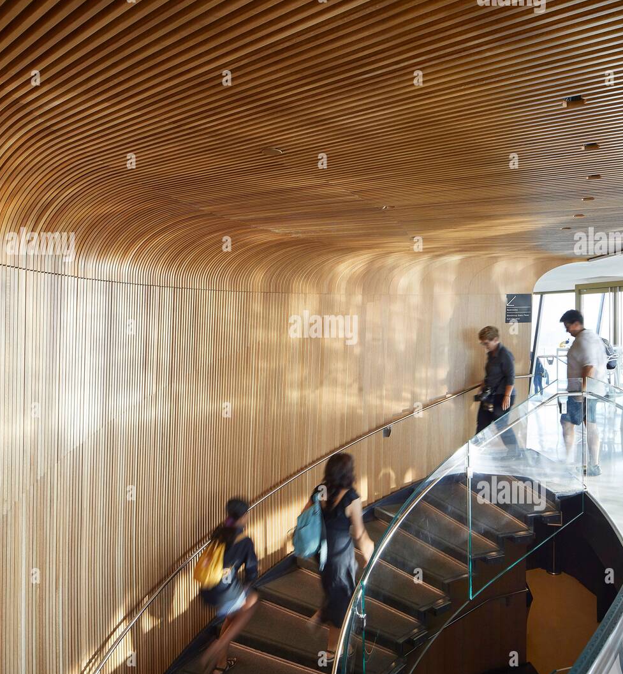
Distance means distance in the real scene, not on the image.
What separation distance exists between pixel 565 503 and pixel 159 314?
471 centimetres

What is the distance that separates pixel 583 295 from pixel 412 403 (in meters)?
10.4

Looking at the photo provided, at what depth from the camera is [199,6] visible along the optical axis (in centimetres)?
228

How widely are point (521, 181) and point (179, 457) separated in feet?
13.6

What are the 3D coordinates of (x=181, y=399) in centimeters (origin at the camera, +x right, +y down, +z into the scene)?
(-132, 64, 662)

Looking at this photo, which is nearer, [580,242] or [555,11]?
[555,11]

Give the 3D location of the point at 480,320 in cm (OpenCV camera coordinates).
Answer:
(298, -29, 1141)

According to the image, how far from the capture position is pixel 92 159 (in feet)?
12.9

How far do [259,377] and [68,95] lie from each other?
5122 mm

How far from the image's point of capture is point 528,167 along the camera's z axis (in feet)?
14.4

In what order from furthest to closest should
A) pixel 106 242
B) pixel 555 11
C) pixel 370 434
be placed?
pixel 370 434 > pixel 106 242 > pixel 555 11

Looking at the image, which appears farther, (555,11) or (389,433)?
(389,433)

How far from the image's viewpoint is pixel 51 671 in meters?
4.80

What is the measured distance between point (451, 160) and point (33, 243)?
2.83 meters

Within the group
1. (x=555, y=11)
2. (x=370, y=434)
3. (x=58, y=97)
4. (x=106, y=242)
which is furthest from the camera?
(x=370, y=434)

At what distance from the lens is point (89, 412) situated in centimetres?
533

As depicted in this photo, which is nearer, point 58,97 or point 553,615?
point 58,97

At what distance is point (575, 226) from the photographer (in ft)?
23.9

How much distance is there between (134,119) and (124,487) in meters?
3.61

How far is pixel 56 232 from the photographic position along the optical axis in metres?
4.73

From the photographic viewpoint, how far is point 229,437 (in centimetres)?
734

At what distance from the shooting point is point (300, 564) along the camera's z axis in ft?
26.8

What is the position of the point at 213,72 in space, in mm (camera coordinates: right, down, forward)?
(-417, -1124, 2811)
